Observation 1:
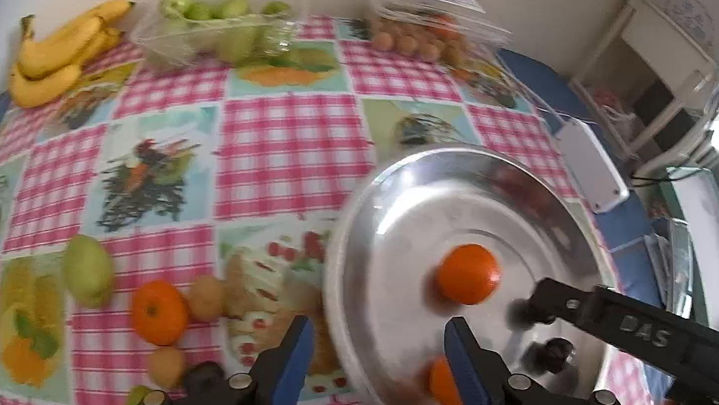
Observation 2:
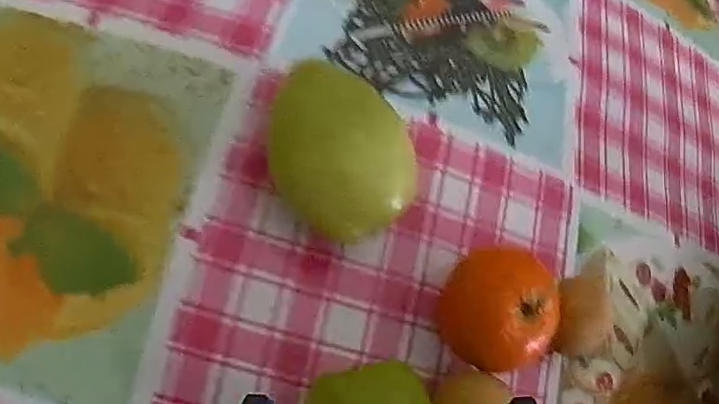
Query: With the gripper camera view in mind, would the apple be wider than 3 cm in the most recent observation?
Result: yes
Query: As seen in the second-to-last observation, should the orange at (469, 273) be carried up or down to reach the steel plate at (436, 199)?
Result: up
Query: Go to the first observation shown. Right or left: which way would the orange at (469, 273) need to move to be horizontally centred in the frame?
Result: left
